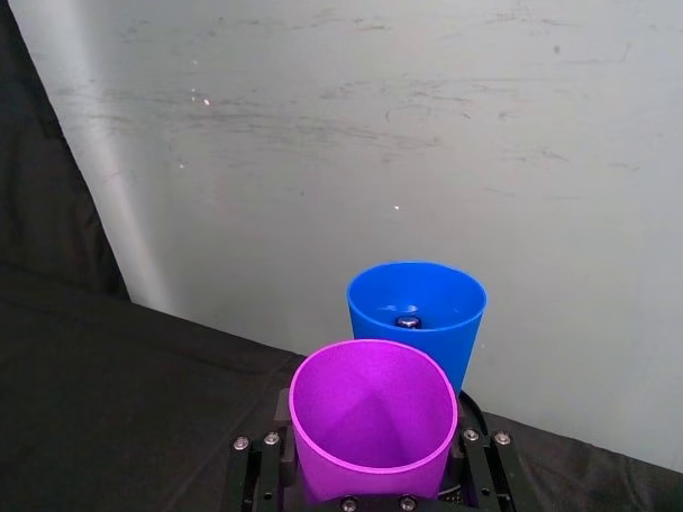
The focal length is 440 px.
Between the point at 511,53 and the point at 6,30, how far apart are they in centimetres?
72.4

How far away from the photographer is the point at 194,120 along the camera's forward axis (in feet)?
2.42

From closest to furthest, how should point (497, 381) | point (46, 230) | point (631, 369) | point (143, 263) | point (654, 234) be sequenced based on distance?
point (654, 234) → point (631, 369) → point (497, 381) → point (46, 230) → point (143, 263)

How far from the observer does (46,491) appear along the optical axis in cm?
31.5

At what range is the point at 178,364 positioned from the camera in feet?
1.40

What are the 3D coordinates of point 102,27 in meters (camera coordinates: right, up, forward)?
(-0.397, 0.380, 0.726)

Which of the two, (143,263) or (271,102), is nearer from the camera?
(271,102)

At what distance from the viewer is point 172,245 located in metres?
0.92

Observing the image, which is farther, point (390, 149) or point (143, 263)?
point (143, 263)

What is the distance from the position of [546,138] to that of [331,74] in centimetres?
28.7

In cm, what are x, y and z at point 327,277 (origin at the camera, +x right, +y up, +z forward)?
(-2.5, -3.8, 77.3)

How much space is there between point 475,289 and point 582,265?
1.449ft

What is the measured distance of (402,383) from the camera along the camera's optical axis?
14.6cm

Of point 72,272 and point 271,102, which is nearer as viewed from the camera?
point 271,102

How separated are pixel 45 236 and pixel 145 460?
2.014 feet

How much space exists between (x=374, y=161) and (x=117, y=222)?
600mm

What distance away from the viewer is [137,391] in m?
0.40

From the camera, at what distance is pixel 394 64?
22.05 inches

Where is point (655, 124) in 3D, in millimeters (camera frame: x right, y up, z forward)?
(335, 141, 474)

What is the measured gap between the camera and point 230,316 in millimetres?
953

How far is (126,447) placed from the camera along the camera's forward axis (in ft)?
1.13

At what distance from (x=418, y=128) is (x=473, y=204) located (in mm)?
126

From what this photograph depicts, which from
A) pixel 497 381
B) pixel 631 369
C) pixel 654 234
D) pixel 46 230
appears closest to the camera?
pixel 654 234
